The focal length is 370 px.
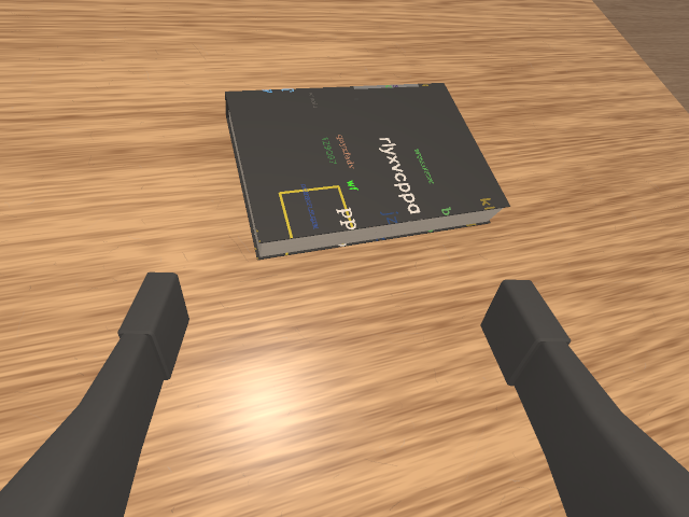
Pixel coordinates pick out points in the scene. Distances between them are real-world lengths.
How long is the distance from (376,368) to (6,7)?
37.9cm

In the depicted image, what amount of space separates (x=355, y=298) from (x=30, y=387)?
0.18m

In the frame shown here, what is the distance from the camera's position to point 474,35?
1.287ft

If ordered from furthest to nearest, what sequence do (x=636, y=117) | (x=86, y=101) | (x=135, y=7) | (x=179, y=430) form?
(x=636, y=117) > (x=135, y=7) > (x=86, y=101) > (x=179, y=430)

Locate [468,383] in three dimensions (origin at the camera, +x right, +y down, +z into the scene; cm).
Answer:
(7.2, 7.4, 22.8)

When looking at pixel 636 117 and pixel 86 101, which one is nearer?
pixel 86 101

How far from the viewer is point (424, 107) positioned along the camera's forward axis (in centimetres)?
29.0

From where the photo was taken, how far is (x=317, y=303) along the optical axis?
8.82 inches

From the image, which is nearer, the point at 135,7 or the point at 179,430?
the point at 179,430

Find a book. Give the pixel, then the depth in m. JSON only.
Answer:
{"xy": [355, 166], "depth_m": 0.247}

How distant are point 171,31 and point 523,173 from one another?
31.0 centimetres

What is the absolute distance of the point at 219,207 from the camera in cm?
23.4

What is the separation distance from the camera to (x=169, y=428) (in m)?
0.18

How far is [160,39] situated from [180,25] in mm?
24

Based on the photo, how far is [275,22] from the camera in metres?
0.33

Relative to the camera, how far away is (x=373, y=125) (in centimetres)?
26.8

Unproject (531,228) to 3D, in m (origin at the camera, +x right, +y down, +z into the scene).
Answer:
(0.139, -0.022, 0.295)

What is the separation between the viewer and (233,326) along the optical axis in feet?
0.67
